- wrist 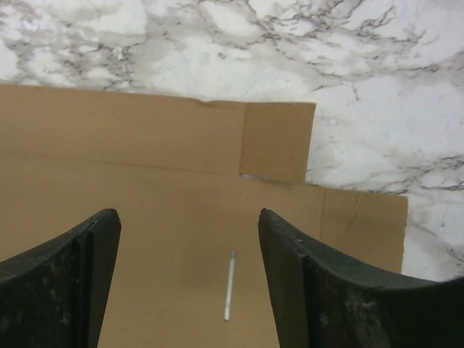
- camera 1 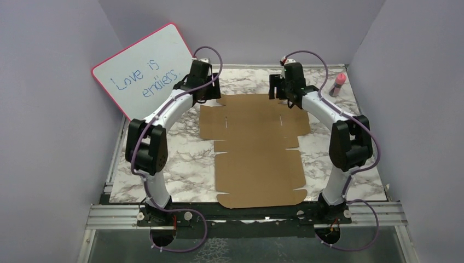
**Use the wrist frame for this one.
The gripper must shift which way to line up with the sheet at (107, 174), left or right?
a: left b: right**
a

